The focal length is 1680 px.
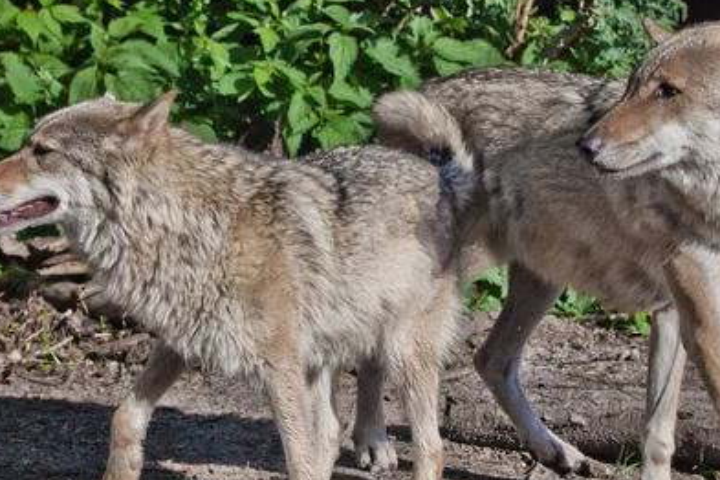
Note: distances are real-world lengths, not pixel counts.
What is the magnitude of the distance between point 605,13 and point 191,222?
389 cm

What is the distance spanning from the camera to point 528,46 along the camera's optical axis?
9.18 meters

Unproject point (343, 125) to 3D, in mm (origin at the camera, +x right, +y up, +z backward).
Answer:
(-83, 575, -8460)

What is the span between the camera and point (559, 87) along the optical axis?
6975 millimetres

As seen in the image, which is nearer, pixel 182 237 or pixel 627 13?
pixel 182 237

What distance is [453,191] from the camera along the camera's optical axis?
261 inches

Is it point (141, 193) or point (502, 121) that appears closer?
point (141, 193)

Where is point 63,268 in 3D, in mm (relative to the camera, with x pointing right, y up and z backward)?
(-1601, -153, -9089)

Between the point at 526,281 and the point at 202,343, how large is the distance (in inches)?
75.6

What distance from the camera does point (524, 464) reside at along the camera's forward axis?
7.10m

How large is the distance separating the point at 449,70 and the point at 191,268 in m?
3.22

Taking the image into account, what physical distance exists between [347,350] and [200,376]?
2.25 metres

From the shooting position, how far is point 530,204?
678cm

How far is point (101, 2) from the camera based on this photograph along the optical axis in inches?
374

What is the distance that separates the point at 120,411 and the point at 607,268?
1963 millimetres

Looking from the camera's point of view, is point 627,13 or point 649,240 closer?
point 649,240

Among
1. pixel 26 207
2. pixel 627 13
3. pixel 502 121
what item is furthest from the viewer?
pixel 627 13

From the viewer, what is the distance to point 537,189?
6760 millimetres

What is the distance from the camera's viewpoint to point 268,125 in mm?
9149

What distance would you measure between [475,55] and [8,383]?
9.55ft

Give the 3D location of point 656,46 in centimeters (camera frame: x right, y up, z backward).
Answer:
(109, 71, -616)

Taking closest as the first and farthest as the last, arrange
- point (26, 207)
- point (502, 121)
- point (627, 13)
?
1. point (26, 207)
2. point (502, 121)
3. point (627, 13)

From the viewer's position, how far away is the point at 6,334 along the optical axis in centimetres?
877
